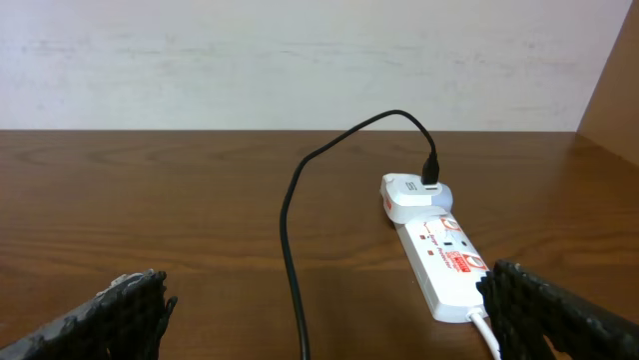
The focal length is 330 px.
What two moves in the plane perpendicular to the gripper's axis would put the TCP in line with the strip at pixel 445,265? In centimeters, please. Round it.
Go 12 centimeters right and 13 centimeters down.
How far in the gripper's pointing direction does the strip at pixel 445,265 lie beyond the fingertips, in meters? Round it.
Around 0.17 meters forward.
